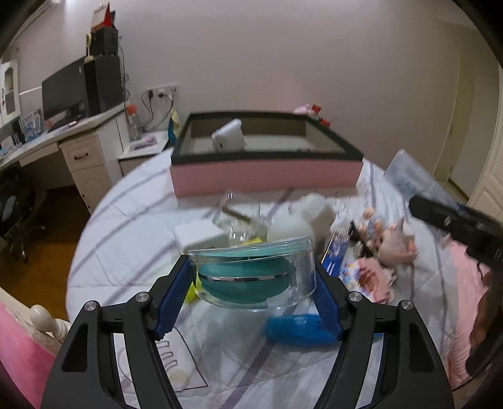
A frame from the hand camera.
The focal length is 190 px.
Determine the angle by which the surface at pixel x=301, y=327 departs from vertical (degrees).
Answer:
84
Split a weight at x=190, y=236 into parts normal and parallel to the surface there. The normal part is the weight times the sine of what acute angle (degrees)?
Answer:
75
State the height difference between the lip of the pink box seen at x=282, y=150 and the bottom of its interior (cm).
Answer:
5.1
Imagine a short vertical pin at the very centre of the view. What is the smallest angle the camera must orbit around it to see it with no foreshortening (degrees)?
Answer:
39
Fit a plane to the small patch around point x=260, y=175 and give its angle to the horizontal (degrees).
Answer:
86
